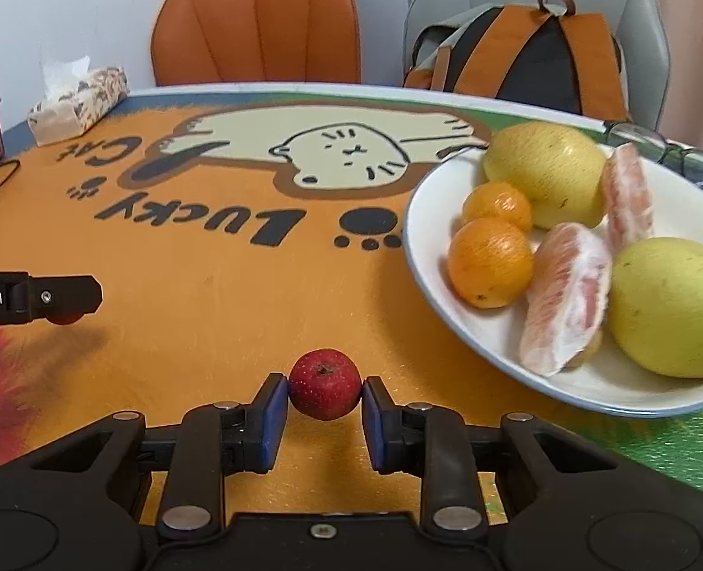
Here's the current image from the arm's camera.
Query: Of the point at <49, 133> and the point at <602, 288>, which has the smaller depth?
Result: The point at <602, 288>.
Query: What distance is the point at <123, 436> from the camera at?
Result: 78 mm.
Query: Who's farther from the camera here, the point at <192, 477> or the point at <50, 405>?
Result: The point at <50, 405>.
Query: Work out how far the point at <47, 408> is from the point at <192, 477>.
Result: 197 mm.
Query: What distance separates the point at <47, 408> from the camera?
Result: 203 mm.
